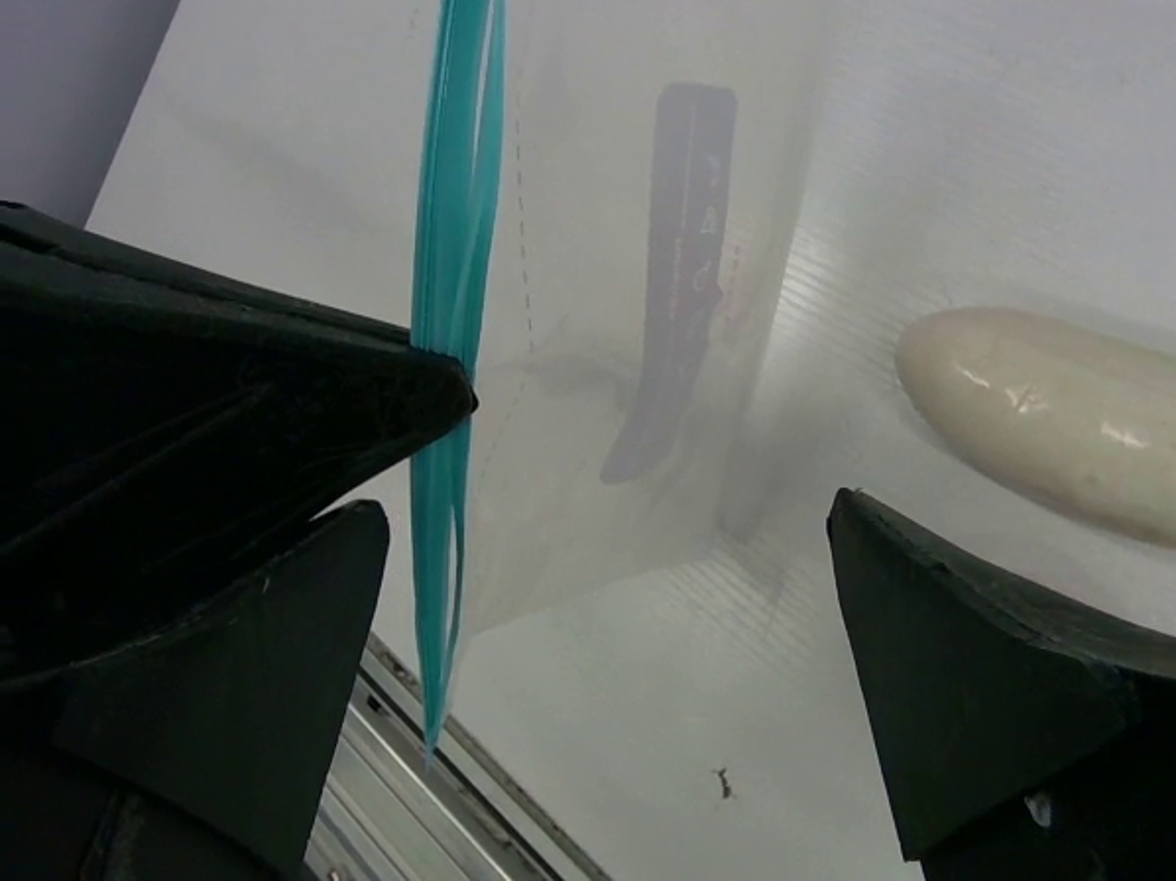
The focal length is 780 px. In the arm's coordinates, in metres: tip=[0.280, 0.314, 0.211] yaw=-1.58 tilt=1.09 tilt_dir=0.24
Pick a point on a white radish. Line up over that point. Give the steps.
White radish: at (1082, 429)
Where the gripper would land: (818, 524)
Gap right in the image ≈ 0.093 m
Gap up in the image ≈ 0.025 m
Image right, in the arm's axes = (cos(yaw), sin(yaw)) = (cos(-1.58), sin(-1.58)) = (-0.009, -1.000)
Image up, in the arm's axes = (-sin(yaw), cos(yaw)) = (1.000, -0.009)
Move = gap right · image right + gap up · image up = 0.093 · (-0.009, -1.000) + 0.025 · (1.000, -0.009) = (0.024, -0.093) m
Goal = tip + move = (0.280, 0.314) + (0.024, -0.093) = (0.304, 0.221) m
Distance to move = √(0.024² + (-0.093)²) = 0.096 m
Lined up already (within 0.02 m)? 0.096 ≥ 0.02, so no
